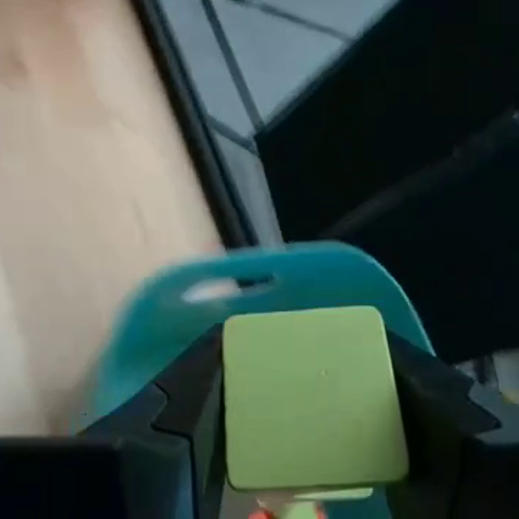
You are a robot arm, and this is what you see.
Prompt: How far off is the small pale green plastic block located at (313, 415) from whoever took this picture?
Response: around 80 mm

Prompt: Ignore everything else; how wide is the small pale green plastic block located at (313, 415)?
Response: around 30 mm

